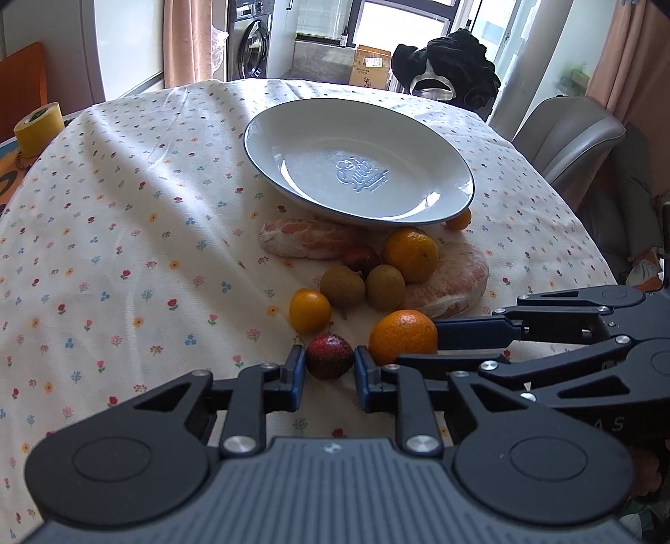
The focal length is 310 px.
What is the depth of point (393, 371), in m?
0.105
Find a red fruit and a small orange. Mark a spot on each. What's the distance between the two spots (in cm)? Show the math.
Red fruit: pixel (329, 352), depth ≈ 14.3 cm
Small orange: pixel (405, 331), depth ≈ 14.9 cm
Offset in the image plane ≈ 3.9 cm
Depth offset = 14.9 - 14.3 = 0.6 cm
Straight-line distance = sqrt(offset in the image plane^2 + depth offset^2) = sqrt(3.9^2 + 0.6^2) = 3.9 cm
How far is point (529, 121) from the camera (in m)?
0.956
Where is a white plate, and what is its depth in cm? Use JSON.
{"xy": [359, 161], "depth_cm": 28.8}
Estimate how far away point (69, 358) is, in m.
0.137
